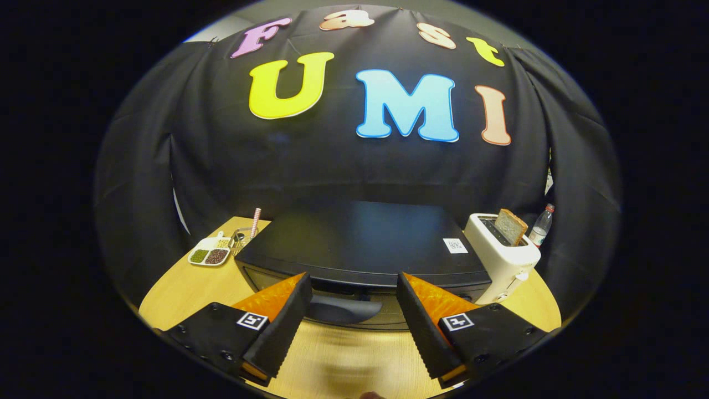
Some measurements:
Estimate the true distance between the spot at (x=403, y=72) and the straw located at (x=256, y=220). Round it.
~28 inches.

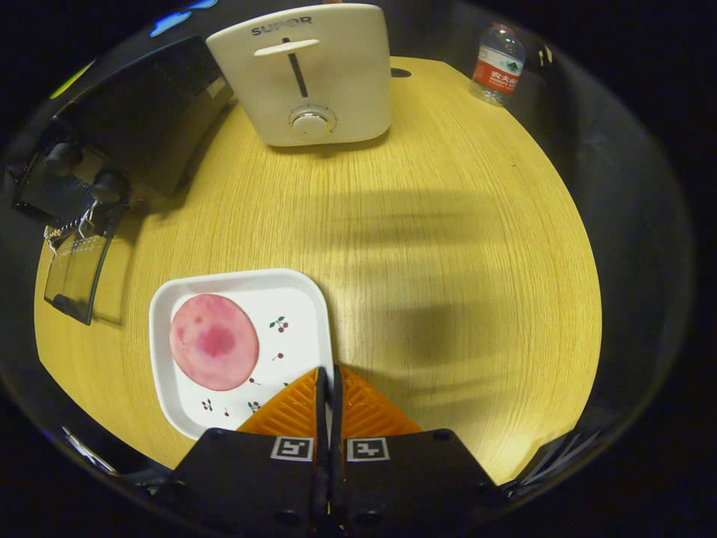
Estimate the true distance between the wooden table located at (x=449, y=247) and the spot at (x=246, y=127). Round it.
~11 inches.

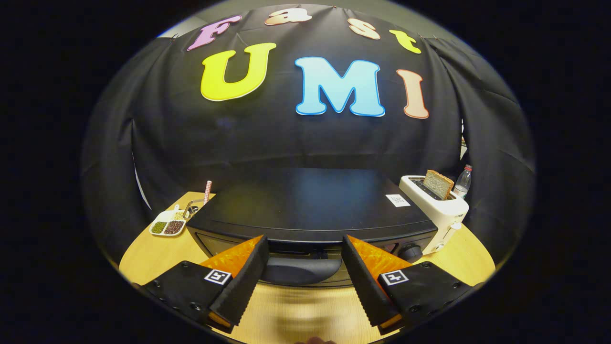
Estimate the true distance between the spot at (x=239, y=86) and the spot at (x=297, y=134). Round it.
~12 inches.

